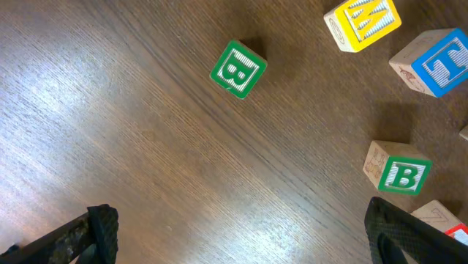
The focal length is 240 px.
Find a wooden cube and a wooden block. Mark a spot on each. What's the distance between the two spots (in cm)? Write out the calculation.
Wooden cube: at (397, 166), depth ≈ 17.2 cm
Wooden block: at (239, 69), depth ≈ 16.4 cm
Offset in the image plane ≈ 13.4 cm
Depth offset = 17.2 - 16.4 = 0.8 cm
Straight-line distance = √(offset in the image plane² + depth offset²) = √(13.4² + 0.8²) = 13.4 cm
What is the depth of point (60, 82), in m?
0.22
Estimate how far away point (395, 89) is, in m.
0.18
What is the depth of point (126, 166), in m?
0.24
